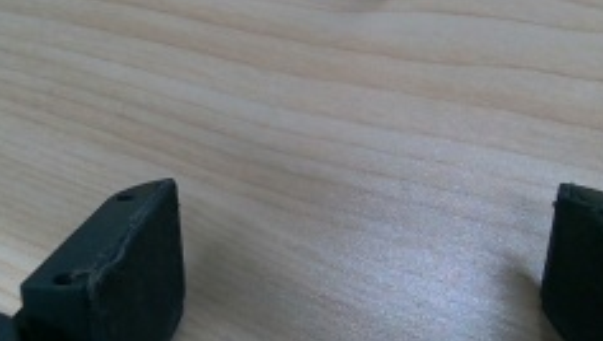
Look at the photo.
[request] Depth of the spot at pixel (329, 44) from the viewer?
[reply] 0.137 m
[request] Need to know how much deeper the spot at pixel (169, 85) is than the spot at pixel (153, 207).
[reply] 0.051 m
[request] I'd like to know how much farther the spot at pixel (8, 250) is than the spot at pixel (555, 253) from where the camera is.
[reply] 0.025 m
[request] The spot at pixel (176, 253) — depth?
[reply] 0.089 m
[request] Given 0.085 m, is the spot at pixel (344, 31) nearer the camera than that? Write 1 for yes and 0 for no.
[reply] 0
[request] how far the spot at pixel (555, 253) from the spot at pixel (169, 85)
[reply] 0.090 m
